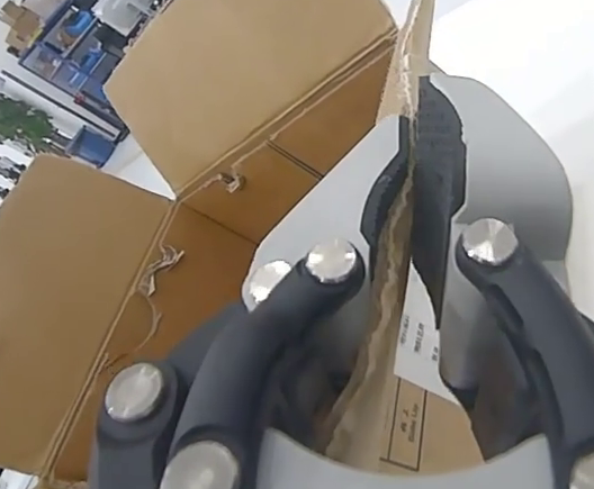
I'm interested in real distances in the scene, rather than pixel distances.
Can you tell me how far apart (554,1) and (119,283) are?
1.520ft

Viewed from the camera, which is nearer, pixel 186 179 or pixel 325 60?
pixel 325 60

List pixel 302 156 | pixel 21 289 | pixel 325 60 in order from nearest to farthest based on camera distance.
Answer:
pixel 325 60 < pixel 302 156 < pixel 21 289

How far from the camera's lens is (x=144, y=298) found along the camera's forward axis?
533 mm

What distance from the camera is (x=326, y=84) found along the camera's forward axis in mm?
350

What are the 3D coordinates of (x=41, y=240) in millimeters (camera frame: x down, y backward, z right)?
(-7, -525, -217)

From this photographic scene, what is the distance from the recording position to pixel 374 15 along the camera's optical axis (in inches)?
11.75

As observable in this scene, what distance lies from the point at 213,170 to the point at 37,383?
200mm

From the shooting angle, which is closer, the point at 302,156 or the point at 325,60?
the point at 325,60

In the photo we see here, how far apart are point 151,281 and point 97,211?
0.082 meters

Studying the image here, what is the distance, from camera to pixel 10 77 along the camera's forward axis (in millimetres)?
5865

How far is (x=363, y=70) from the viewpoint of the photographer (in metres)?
0.325

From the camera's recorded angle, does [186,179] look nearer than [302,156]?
No

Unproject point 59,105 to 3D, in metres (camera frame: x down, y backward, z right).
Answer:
(-1.490, -6.192, -2.537)

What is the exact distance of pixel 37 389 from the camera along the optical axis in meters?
0.473

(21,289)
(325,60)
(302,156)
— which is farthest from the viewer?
(21,289)

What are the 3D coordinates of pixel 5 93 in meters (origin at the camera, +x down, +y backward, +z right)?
(-1.652, -6.399, -3.184)

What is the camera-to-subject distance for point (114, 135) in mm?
6373

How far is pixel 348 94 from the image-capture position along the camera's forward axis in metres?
0.347

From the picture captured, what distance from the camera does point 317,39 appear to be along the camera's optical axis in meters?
0.335

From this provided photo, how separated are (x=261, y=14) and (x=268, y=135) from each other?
0.310 ft

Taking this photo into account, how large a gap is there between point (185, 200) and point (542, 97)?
345 mm

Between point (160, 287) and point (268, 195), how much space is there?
0.134 m
